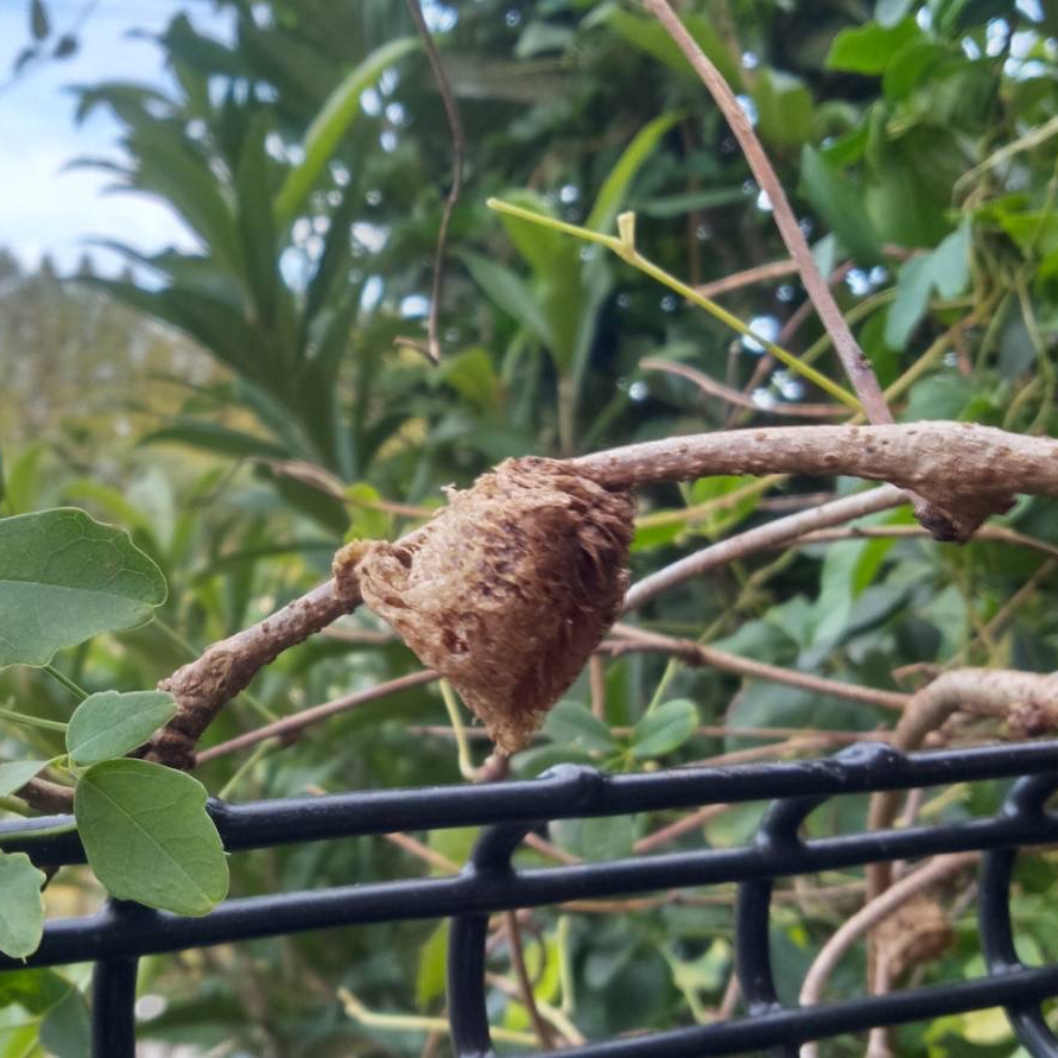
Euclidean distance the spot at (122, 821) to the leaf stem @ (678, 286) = 122 millimetres
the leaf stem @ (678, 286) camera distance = 242 millimetres
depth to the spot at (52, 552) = 192 millimetres
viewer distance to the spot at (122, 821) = 185 millimetres
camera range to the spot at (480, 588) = 194 millimetres
